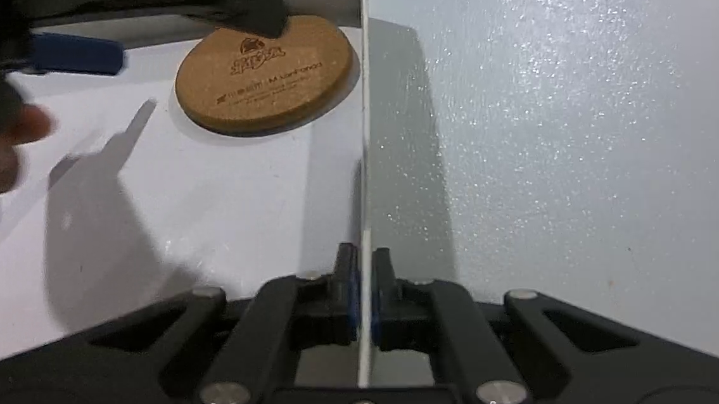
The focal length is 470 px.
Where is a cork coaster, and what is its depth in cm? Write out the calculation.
Location: (238, 82)
Edge pixels: (175, 92), (351, 61)
Size in the image = sqrt((351 - 175)**2 + (92 - 61)**2) = 179 px
True size ~ 9.4 cm
Distance from the camera = focal length * true size / size in the image = 470 * 9.4 / 179 = 24.7 cm
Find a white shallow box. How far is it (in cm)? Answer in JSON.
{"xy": [136, 205], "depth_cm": 19.4}
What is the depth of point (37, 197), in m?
0.199
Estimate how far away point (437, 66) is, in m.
0.247
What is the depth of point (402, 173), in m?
0.199
